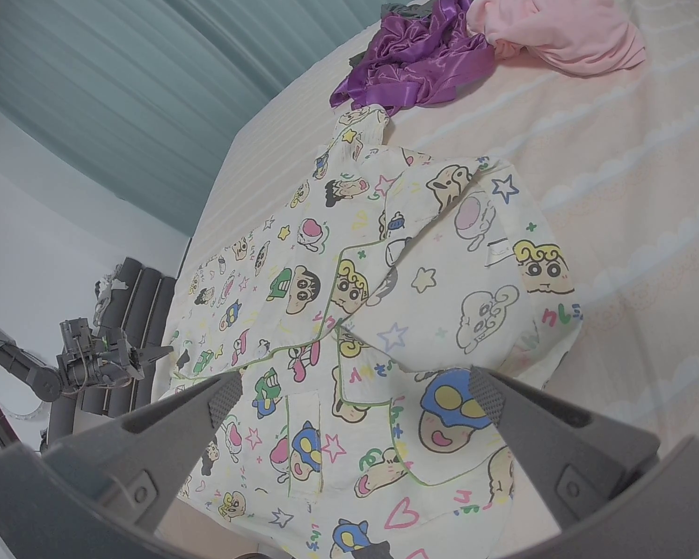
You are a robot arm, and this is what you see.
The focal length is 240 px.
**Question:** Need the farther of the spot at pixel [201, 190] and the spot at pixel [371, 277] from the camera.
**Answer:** spot at pixel [201, 190]

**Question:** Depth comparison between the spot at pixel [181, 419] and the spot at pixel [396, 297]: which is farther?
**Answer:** spot at pixel [396, 297]

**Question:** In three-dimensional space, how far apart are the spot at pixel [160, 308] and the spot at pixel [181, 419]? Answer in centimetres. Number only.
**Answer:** 214.3

